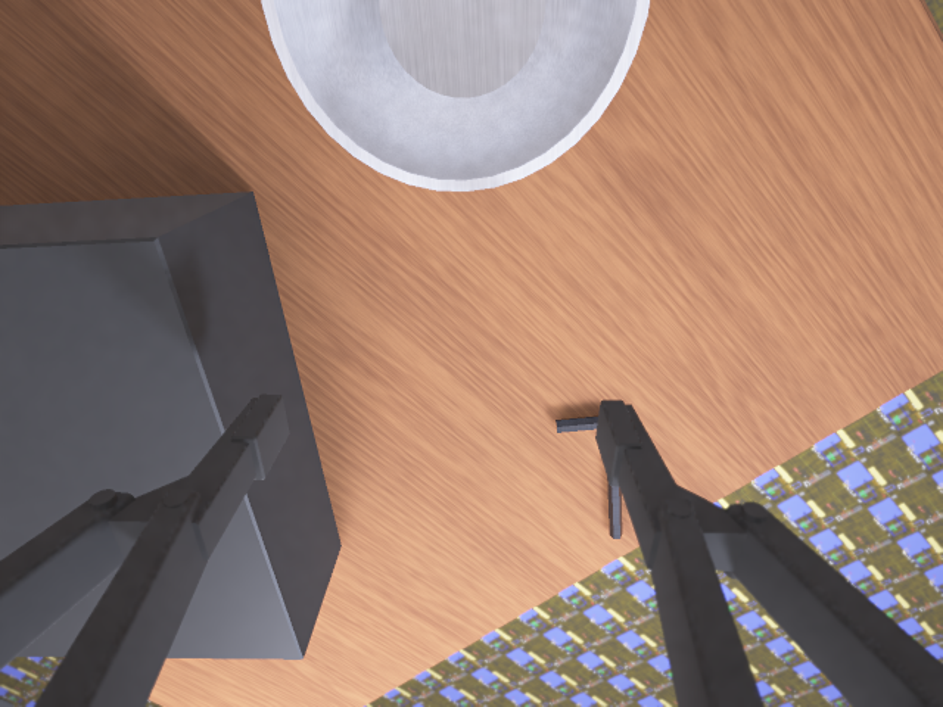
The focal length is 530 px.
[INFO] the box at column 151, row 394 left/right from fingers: 9 cm left
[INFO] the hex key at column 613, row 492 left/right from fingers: 7 cm right
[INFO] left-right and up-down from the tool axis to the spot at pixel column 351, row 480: 5 cm left, 8 cm down
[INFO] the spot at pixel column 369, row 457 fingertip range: 10 cm
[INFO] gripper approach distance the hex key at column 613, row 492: 6 cm
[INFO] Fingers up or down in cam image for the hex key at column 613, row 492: down
